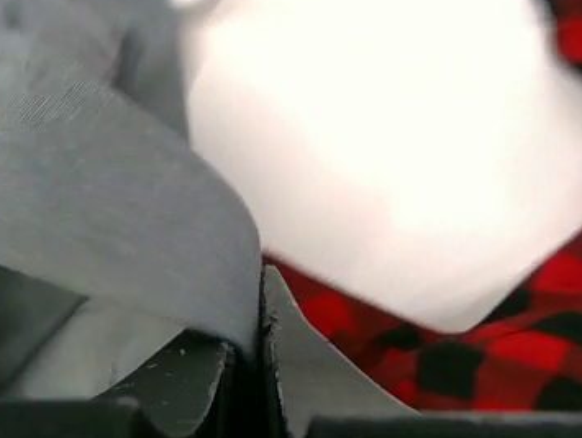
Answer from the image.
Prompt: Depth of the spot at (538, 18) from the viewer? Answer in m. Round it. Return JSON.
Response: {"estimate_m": 0.54}

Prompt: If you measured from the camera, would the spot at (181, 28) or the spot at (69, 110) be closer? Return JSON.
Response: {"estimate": "spot at (69, 110)"}

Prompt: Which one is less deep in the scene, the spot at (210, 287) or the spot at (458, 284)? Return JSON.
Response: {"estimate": "spot at (210, 287)"}

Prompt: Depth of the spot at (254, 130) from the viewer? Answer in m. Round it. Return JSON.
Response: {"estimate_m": 0.48}

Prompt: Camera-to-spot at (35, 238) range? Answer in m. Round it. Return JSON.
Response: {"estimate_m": 0.10}

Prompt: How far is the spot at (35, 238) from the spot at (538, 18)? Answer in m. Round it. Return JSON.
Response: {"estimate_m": 0.53}

